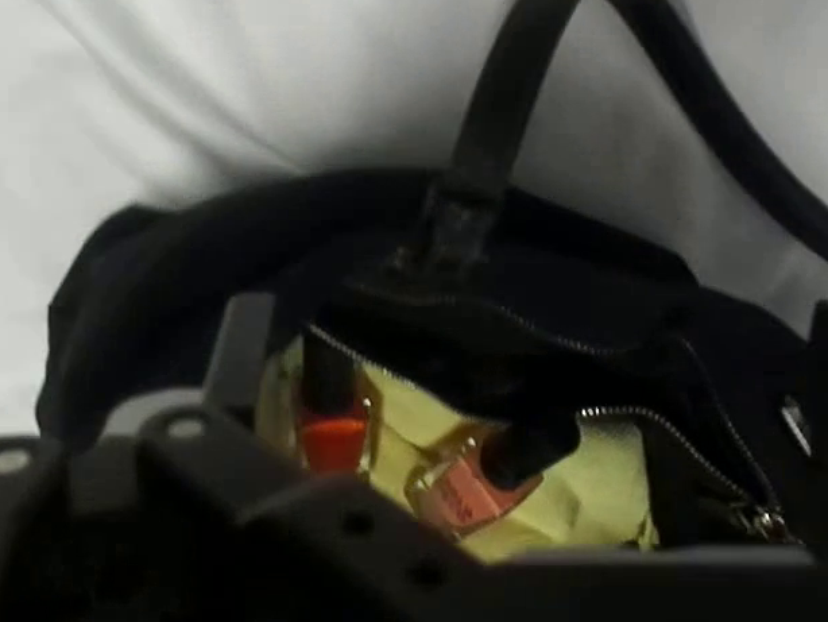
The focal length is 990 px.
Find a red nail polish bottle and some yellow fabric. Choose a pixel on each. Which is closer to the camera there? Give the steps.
Red nail polish bottle: pixel (476, 482), depth ≈ 34.2 cm
Yellow fabric: pixel (584, 509), depth ≈ 38.3 cm
Compare the depths: 34.2 < 38.3
Answer: red nail polish bottle
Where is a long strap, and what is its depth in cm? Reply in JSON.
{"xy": [464, 203], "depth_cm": 24.7}
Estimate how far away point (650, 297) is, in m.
0.280
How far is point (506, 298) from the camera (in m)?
0.292
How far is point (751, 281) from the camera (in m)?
0.362
